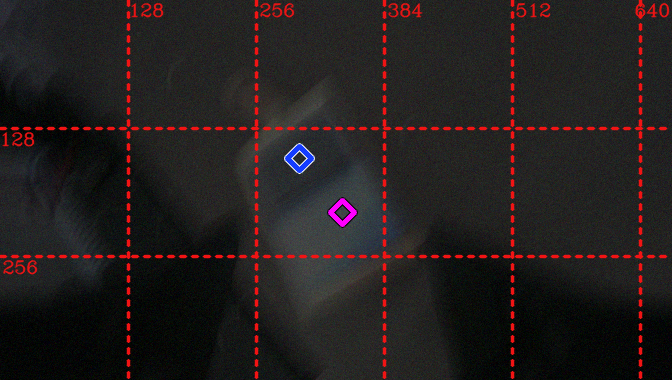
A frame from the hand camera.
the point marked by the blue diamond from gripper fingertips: 0.145 m.
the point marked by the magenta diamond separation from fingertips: 0.112 m.
